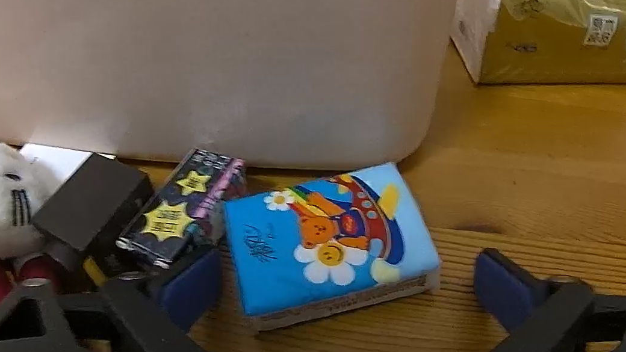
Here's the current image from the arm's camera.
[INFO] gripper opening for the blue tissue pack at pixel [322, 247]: 63 mm
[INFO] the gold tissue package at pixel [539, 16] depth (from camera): 215 mm
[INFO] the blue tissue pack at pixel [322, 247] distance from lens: 141 mm
